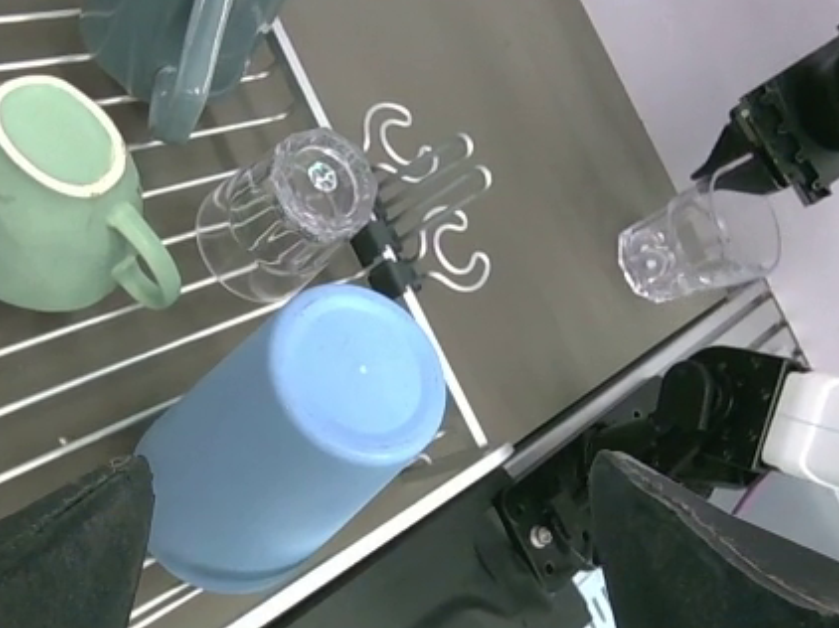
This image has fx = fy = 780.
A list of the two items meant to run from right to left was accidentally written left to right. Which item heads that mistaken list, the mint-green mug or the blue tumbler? the mint-green mug
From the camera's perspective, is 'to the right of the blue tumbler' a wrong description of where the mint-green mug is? yes
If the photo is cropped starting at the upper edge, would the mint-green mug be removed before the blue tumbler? yes
